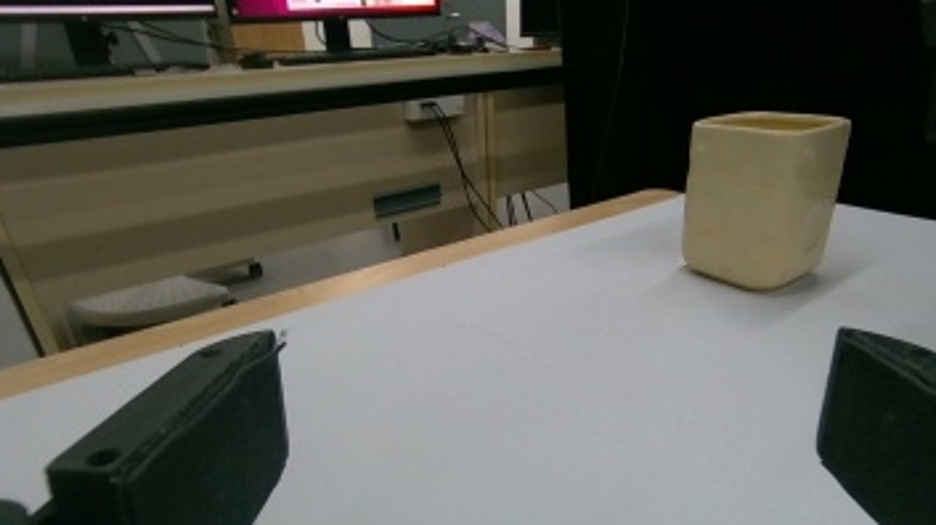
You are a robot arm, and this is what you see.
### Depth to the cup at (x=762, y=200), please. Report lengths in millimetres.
370 mm

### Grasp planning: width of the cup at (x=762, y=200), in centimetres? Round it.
10 cm

